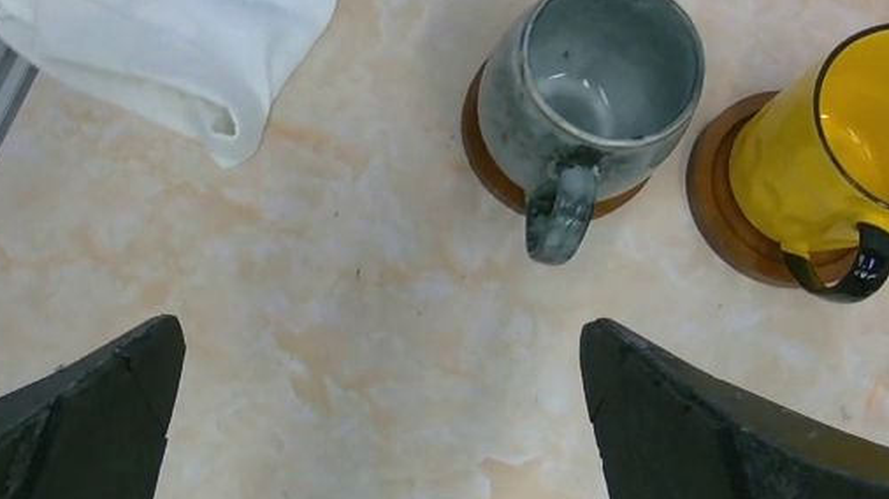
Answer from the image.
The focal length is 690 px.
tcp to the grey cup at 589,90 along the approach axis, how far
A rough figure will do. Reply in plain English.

The grey cup at 589,90 lies ahead of the gripper tips, along the gripper axis, by 22cm.

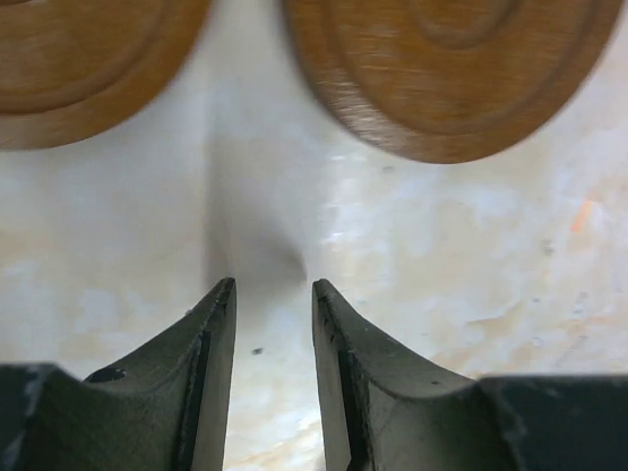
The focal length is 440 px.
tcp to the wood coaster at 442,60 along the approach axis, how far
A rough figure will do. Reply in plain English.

The wood coaster at 442,60 lies ahead of the gripper tips, along the gripper axis, by 4cm.

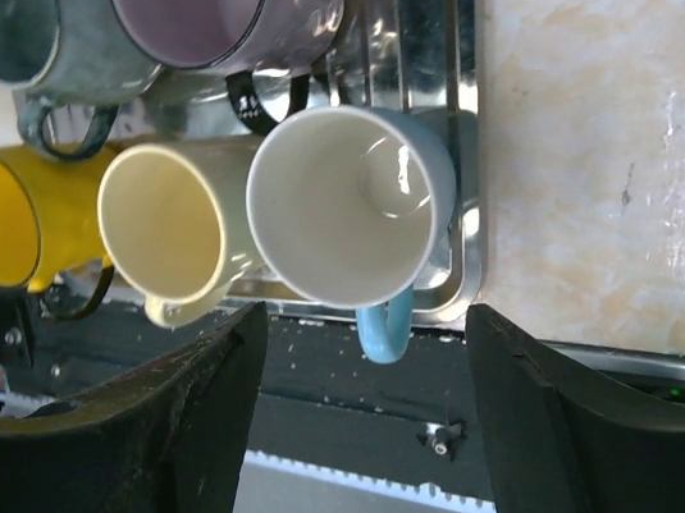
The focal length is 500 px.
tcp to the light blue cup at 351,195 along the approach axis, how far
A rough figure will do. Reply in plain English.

The light blue cup at 351,195 lies ahead of the gripper tips, along the gripper axis, by 12cm.

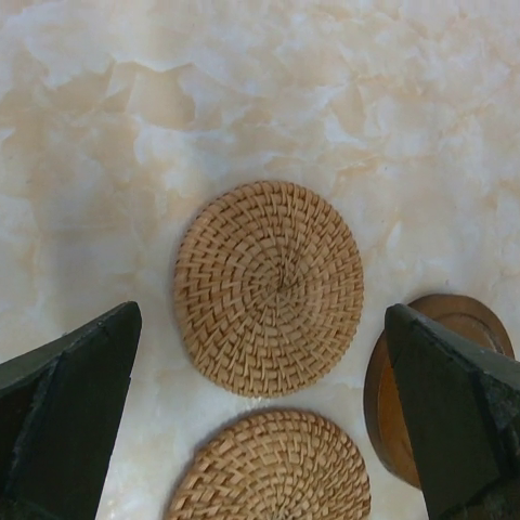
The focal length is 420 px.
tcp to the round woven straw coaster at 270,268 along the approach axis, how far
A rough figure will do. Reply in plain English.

The round woven straw coaster at 270,268 lies ahead of the gripper tips, along the gripper axis, by 4cm.

